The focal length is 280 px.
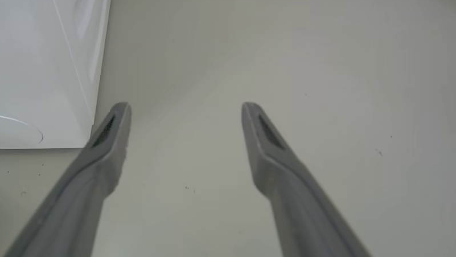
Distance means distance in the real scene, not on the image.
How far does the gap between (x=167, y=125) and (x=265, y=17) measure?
1.385 ft

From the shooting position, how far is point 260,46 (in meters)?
0.684

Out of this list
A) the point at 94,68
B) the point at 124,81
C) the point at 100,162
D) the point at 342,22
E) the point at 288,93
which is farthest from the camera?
the point at 342,22

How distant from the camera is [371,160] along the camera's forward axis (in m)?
0.585

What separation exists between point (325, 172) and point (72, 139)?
43.9cm

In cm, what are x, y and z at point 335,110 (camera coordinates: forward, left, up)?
(62.6, -22.0, 3.9)

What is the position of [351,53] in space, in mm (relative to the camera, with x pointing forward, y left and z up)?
(729, -302, 186)

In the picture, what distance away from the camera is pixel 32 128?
36.1 centimetres

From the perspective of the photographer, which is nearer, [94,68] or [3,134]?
[3,134]

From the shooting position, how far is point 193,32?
66.7 cm

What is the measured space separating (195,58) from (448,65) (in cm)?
65.3

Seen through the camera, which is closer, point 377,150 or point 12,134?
point 12,134

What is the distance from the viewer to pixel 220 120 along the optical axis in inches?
21.93

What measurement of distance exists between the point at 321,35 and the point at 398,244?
1.595 ft

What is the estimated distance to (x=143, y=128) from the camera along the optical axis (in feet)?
1.682

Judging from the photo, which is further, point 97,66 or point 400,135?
point 400,135

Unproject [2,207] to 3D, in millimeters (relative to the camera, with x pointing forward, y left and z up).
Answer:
(392, 344, -125)

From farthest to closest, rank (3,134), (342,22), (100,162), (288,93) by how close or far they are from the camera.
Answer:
(342,22) → (288,93) → (3,134) → (100,162)

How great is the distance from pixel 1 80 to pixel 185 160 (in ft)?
1.015

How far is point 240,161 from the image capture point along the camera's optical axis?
0.524m

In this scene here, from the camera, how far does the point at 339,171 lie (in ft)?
1.829

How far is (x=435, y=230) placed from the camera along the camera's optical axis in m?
0.540

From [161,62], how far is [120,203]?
12.28 inches
